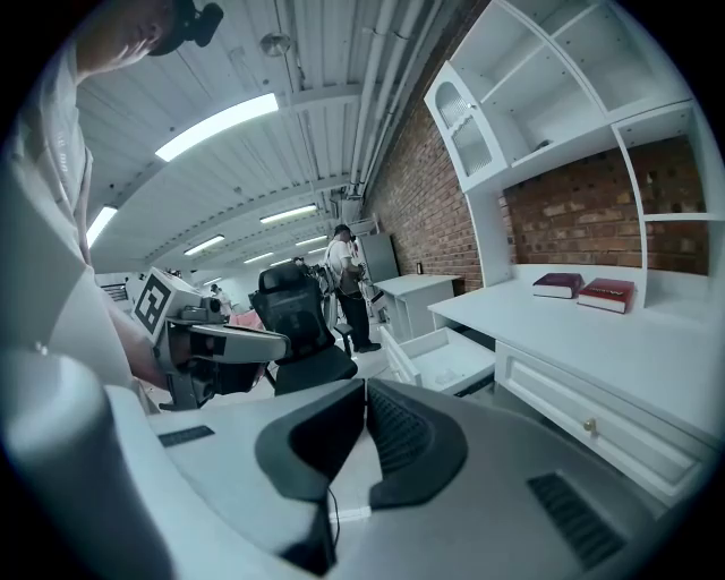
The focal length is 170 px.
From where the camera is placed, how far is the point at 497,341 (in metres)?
0.394

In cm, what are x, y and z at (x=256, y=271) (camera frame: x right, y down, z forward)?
(-285.6, -59.6, 405.7)

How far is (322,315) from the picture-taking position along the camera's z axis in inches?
51.96

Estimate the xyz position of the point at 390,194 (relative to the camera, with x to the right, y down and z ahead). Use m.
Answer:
(0.392, -1.530, 2.390)

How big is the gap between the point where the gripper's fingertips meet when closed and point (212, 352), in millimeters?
150

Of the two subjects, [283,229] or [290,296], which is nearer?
[290,296]

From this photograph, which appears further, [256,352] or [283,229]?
[283,229]

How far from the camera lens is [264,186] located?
2535 millimetres

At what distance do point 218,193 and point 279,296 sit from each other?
266.4cm

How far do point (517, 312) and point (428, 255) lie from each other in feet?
5.053

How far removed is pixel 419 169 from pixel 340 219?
3228 millimetres

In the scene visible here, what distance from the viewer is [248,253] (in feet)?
12.961

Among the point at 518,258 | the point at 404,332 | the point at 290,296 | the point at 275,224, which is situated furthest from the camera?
the point at 275,224

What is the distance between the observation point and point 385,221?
2.948 m

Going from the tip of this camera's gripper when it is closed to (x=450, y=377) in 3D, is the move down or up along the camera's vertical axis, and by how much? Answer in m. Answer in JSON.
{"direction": "down", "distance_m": 0.246}

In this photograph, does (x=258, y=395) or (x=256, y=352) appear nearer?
(x=256, y=352)

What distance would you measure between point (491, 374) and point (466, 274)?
1.123 meters

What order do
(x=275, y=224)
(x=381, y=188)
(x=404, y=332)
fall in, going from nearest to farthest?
(x=404, y=332)
(x=381, y=188)
(x=275, y=224)

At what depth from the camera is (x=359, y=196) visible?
3461 millimetres

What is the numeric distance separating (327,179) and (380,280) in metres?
2.285

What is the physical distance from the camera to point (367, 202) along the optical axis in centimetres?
365.1

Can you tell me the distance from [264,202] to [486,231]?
3.644 m

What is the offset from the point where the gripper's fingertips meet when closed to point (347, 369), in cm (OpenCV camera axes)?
(-9.9, 40.8, 87.5)

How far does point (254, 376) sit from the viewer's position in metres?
0.179

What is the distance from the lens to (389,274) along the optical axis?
2.880 metres

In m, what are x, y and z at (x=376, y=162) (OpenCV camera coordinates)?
(0.187, -2.054, 2.283)

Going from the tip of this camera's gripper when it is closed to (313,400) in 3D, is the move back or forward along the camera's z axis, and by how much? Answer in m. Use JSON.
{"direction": "back", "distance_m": 0.037}
